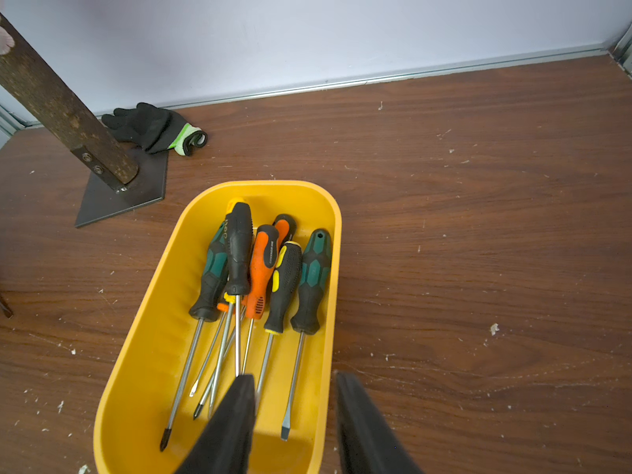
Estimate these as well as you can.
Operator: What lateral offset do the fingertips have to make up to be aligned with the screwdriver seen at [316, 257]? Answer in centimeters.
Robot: right by 3.2cm
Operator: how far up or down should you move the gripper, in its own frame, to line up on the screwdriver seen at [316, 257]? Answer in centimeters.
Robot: down by 4.6cm
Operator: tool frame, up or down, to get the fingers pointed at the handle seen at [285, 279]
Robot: down
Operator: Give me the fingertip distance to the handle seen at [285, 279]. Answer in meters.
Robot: 0.161m
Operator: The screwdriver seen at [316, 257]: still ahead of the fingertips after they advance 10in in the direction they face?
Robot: nope
